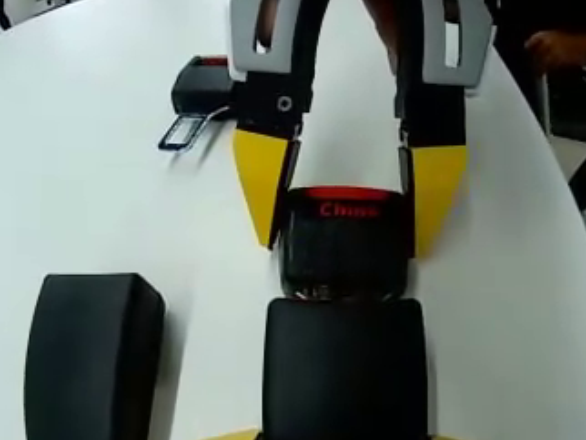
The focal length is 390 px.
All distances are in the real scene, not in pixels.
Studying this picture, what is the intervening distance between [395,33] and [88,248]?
0.580 ft

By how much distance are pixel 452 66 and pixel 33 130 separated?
11.81 inches

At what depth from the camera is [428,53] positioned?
12.4 cm

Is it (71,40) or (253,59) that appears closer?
(253,59)

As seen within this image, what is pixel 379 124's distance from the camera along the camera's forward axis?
0.733 feet

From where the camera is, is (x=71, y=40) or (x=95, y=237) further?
(x=71, y=40)

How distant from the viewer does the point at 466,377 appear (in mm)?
128

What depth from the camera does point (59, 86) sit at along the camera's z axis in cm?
29.9

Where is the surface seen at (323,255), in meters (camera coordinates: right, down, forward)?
(0.011, 0.013, 0.138)

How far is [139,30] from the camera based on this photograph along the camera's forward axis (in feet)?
1.179

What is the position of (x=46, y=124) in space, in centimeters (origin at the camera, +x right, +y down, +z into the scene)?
(-19.9, -8.0, 25.9)

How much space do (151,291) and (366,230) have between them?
0.275ft

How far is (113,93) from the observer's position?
27.2 centimetres

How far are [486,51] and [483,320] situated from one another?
0.354ft

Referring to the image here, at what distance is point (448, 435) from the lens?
11.4 cm

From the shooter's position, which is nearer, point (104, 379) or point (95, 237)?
point (104, 379)

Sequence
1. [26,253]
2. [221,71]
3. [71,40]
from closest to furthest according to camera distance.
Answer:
[26,253] < [221,71] < [71,40]

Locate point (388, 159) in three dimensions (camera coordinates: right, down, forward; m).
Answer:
(0.051, -0.034, 0.204)

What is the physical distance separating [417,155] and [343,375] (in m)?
0.082

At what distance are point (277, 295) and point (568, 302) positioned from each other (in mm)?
133

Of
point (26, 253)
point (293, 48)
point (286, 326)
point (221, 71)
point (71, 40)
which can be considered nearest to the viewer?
point (286, 326)

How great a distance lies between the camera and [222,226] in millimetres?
181

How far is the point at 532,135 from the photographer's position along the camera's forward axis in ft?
0.713
